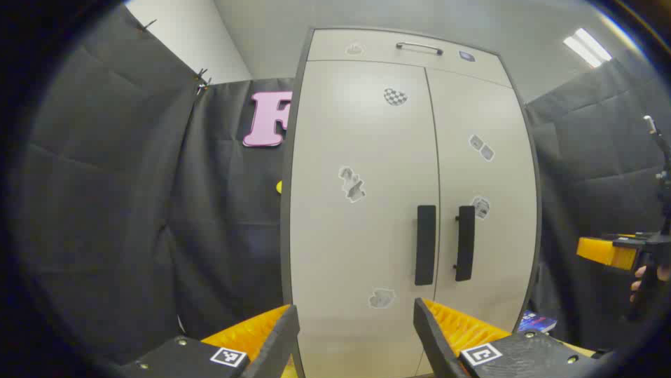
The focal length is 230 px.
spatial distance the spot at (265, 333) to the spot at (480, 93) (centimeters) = 58.2
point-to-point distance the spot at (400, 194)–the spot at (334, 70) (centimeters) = 31.5
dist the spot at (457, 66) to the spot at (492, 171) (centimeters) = 30.0
